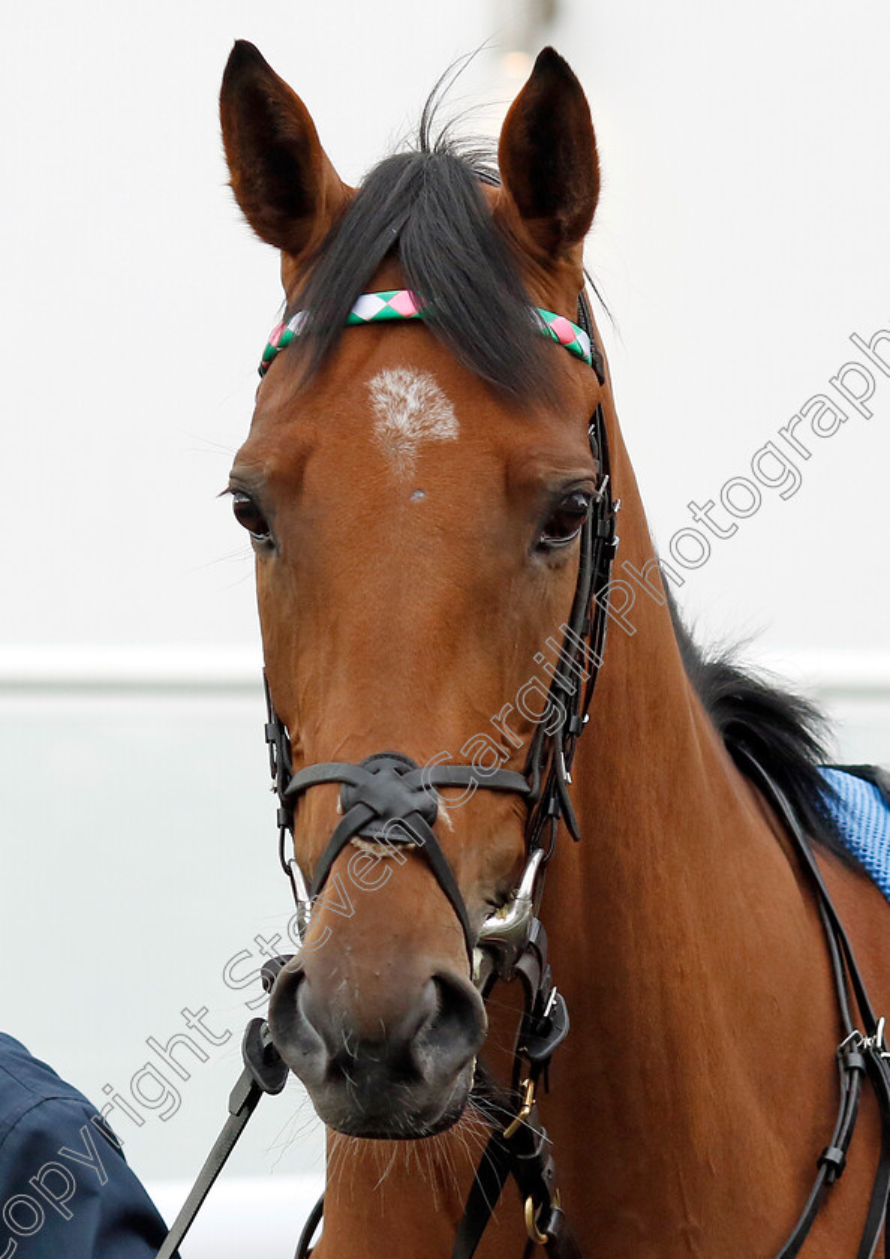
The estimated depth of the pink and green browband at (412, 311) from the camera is 1.37 m.
